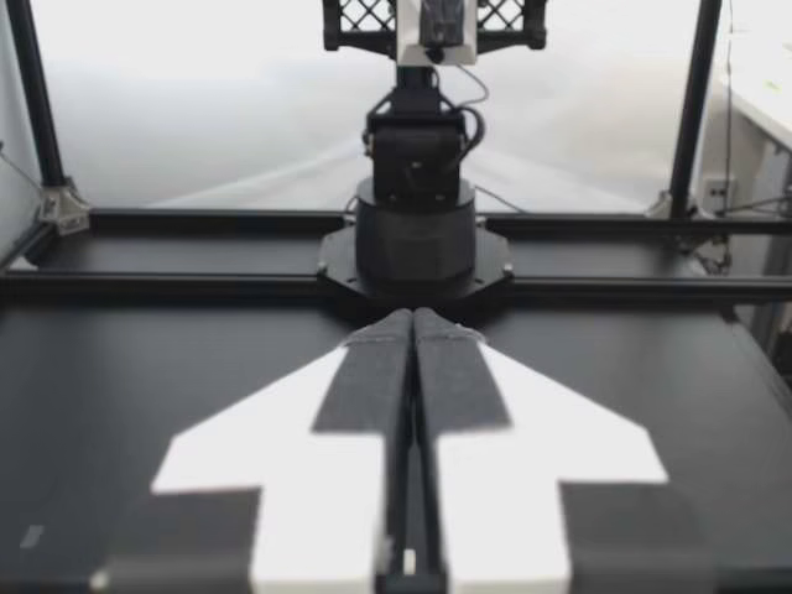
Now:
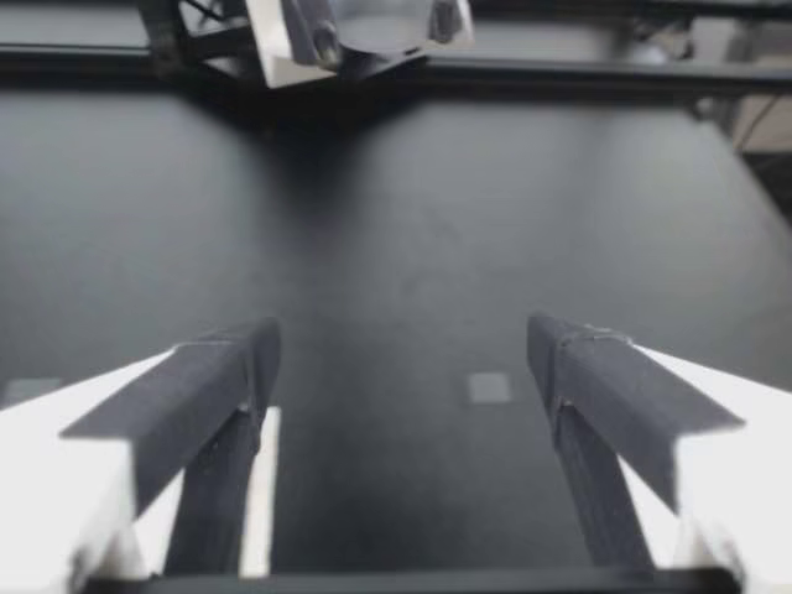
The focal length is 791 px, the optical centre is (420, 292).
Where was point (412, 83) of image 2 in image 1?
[501, 296]
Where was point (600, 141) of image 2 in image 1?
[652, 342]
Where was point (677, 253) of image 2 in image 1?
[716, 432]
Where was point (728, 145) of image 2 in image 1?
[757, 343]
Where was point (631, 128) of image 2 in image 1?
[677, 330]
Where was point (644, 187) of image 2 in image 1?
[688, 379]
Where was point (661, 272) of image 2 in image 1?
[703, 447]
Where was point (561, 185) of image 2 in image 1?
[622, 377]
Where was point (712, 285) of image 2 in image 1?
[744, 457]
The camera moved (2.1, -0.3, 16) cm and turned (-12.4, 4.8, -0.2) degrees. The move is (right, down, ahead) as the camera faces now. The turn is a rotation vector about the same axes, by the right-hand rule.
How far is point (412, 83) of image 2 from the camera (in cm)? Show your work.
Match in image 1: (501, 296)
Lens distortion: small
Without the rotation = (501, 296) rotated by (12.4, -4.8, 0.2) degrees = (436, 123)
Disparity in y = 123 - 83 = 40 px
Pixels from centre = 123 - 292 = -169 px
Depth = (focal length * move down - pixels from centre * move ahead) / disparity = (791 * (-0.3) - (-169) * 16) / 40 = (-237.3 - (-2704)) / 40 = 2466.7 / 40 = 61.7 cm
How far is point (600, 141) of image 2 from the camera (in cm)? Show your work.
Match in image 1: (652, 342)
Lens distortion: small
Without the rotation = (652, 342) rotated by (12.4, -4.8, 0.2) degrees = (583, 171)
Disparity in y = 171 - 141 = 30 px
Pixels from centre = 171 - 292 = -121 px
Depth = (focal length * move down - pixels from centre * move ahead) / disparity = (791 * (-0.3) - (-121) * 16) / 30 = (-237.3 - (-1936)) / 30 = 1698.7 / 30 = 56.6 cm
